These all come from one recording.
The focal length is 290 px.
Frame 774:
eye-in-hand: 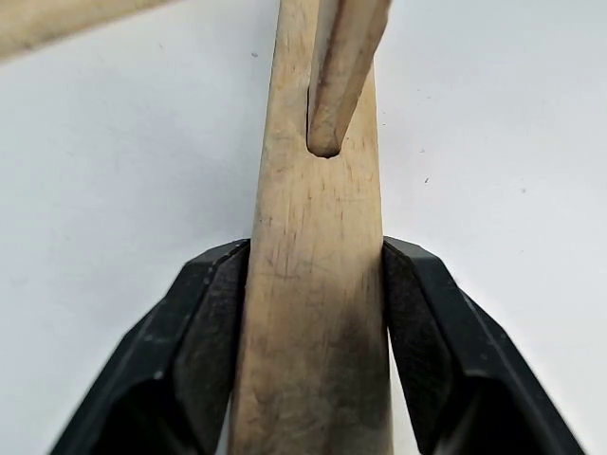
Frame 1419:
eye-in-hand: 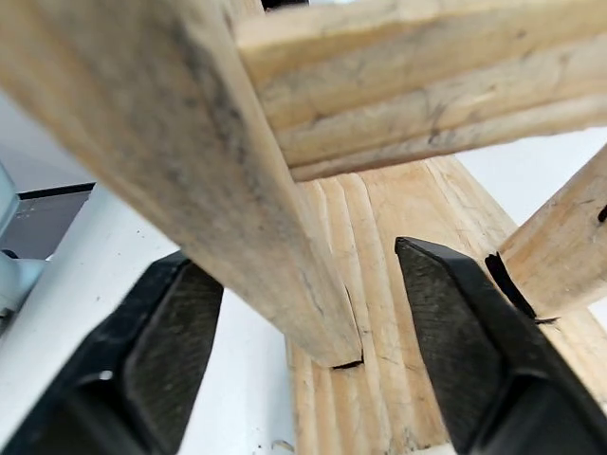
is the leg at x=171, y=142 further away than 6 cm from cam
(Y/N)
N
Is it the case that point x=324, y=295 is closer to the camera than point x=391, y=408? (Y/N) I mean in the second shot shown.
Y
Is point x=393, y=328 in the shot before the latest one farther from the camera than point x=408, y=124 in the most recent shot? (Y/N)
Y
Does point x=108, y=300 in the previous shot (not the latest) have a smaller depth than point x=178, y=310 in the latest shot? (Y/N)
N
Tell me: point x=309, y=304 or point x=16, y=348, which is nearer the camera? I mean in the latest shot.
point x=309, y=304
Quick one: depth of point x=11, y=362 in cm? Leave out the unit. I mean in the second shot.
17.4
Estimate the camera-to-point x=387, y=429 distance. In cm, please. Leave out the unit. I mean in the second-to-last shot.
7.0
